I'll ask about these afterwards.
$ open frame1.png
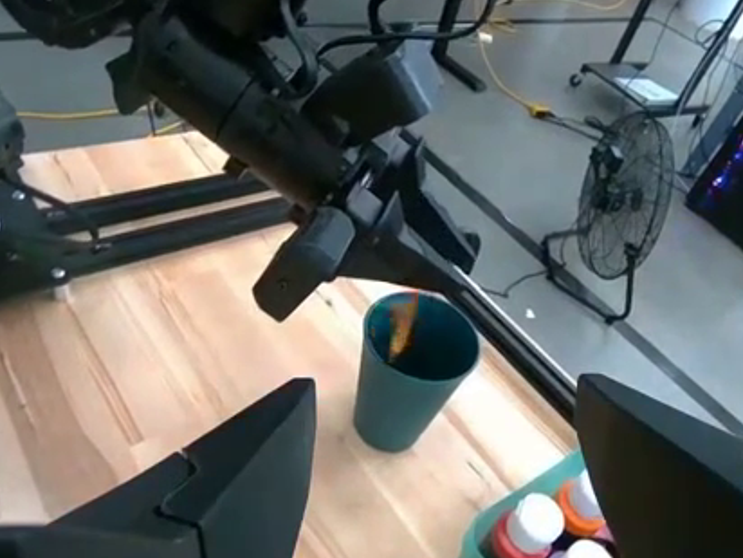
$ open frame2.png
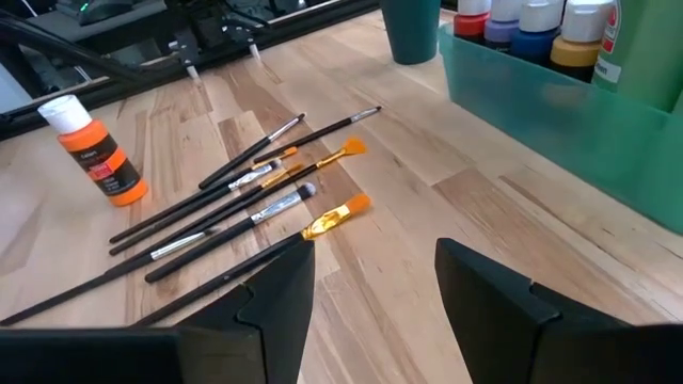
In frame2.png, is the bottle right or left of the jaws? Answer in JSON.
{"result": "left"}
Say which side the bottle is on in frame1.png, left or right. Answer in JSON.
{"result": "right"}
